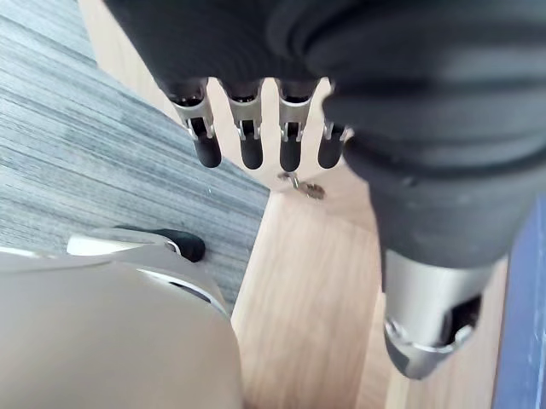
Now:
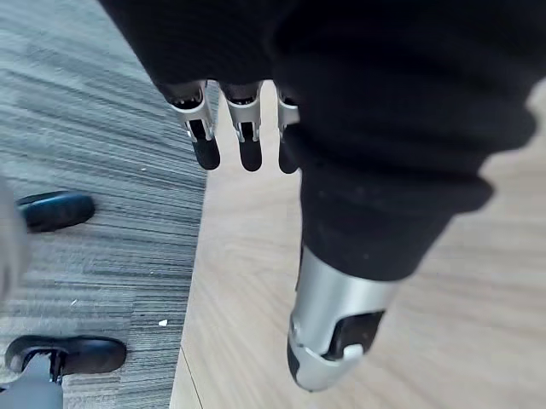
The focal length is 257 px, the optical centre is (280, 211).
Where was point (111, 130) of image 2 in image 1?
[191, 153]
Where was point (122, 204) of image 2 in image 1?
[186, 220]
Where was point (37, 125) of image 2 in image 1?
[132, 140]
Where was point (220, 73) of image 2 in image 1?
on the gripper
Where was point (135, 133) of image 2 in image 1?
hidden
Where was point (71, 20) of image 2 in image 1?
hidden
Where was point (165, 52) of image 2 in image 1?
on the gripper
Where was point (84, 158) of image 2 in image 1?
[163, 173]
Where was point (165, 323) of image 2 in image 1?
hidden
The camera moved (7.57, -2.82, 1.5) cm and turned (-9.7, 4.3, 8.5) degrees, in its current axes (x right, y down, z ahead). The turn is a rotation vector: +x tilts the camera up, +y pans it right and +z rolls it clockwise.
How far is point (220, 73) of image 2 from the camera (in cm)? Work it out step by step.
Match in image 1: it moves with the camera, so can't triangulate
Depth by eye ≈ 7.2 cm
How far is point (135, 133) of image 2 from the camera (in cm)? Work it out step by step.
Match in image 1: hidden, so can't triangulate
Depth by eye ≈ 55.9 cm
